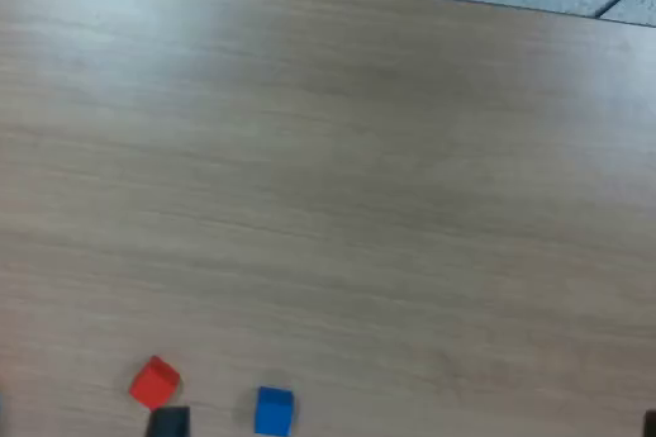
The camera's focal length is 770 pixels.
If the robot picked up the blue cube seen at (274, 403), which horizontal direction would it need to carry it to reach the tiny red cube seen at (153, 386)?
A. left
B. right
A

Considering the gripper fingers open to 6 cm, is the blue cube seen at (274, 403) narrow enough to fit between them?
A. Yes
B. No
A

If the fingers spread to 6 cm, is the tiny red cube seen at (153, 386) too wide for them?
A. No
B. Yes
A

